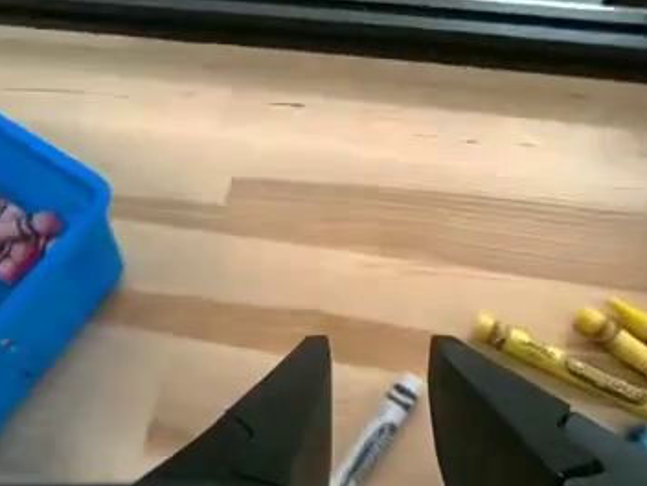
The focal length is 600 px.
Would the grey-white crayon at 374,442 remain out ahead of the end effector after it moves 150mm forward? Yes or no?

no

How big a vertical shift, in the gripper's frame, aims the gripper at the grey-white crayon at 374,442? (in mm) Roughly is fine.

down by 75

